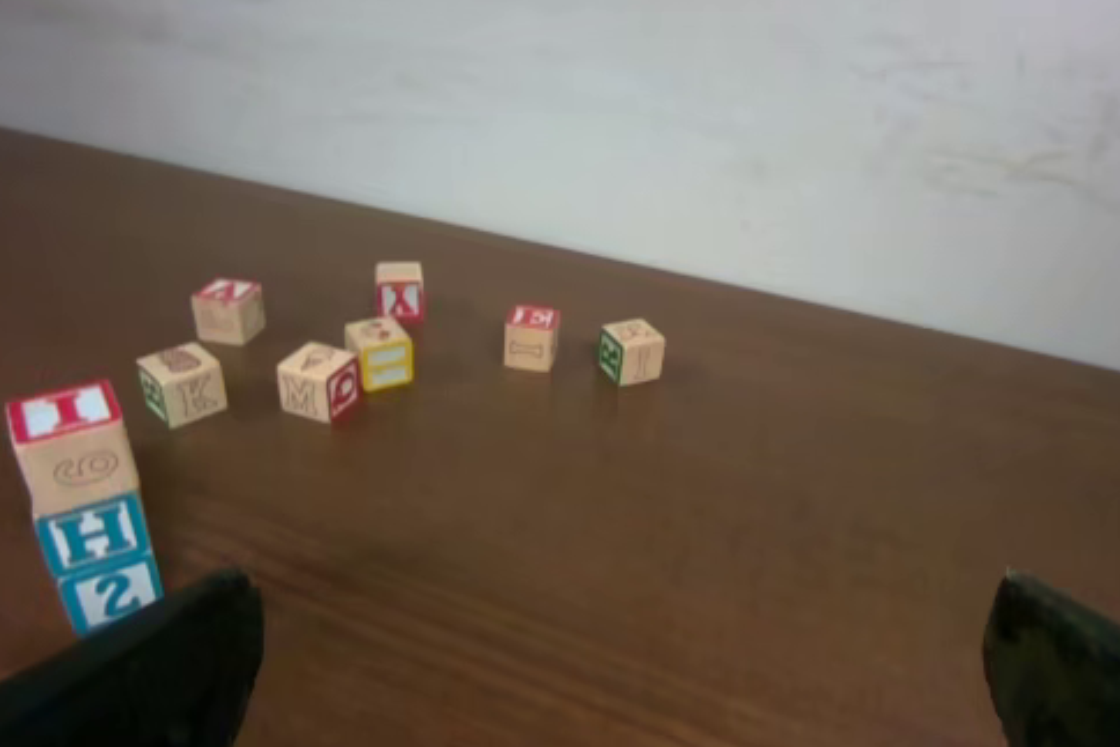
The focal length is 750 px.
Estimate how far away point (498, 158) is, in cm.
65.5
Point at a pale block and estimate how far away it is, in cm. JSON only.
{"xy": [181, 382], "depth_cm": 38.3}
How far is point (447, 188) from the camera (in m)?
0.682
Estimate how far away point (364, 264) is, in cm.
59.5
